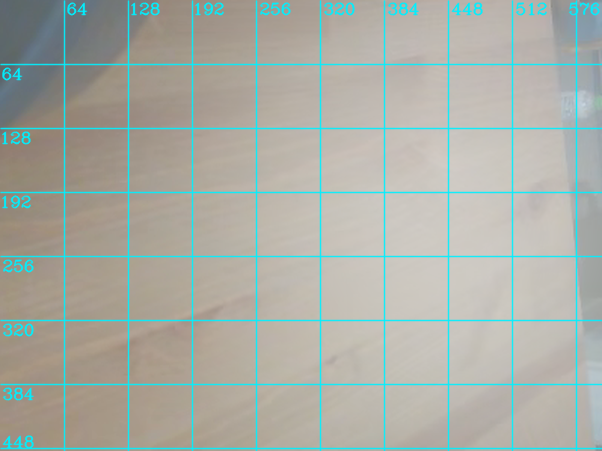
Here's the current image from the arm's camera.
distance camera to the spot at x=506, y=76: 56.9 cm
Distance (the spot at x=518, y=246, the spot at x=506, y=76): 10.8 cm
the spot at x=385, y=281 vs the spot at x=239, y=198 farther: The spot at x=385, y=281
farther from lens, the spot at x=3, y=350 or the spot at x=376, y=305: The spot at x=376, y=305
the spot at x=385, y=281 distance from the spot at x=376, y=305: 1.4 cm
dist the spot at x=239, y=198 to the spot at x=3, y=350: 12.2 cm
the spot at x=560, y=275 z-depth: 62.5 cm
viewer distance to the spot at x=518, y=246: 58.3 cm
